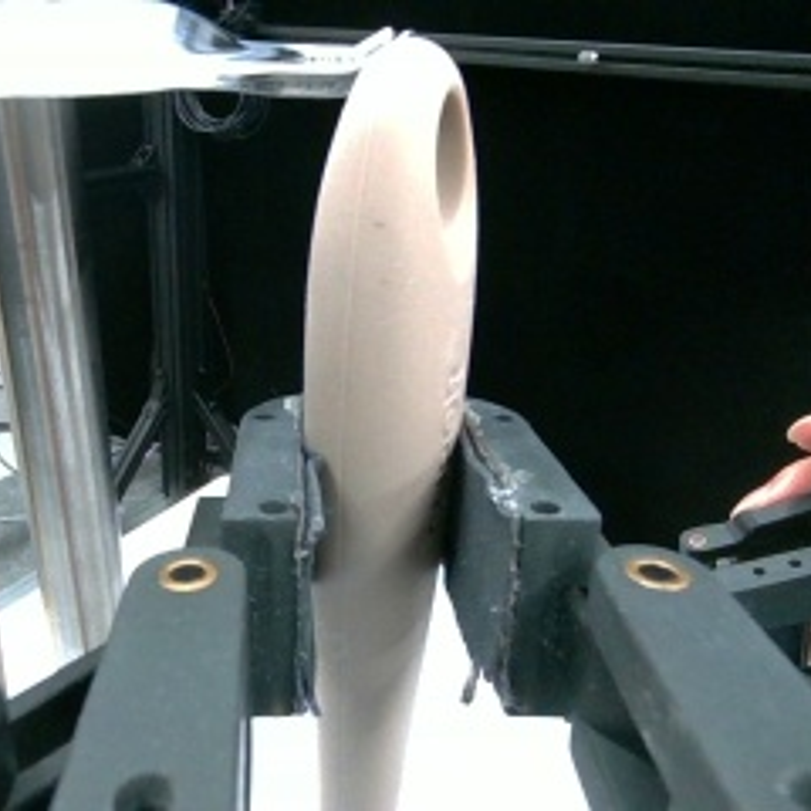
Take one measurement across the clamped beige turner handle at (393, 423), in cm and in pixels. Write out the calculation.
Actual size ~ 2.0 cm
Endpoints: (306, 419), (458, 426)
Size in pixels = sqrt((458 - 306)**2 + (426 - 419)**2) = 152 px
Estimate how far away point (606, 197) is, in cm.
102.3
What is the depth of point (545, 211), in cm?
107.3
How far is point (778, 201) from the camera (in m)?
0.921
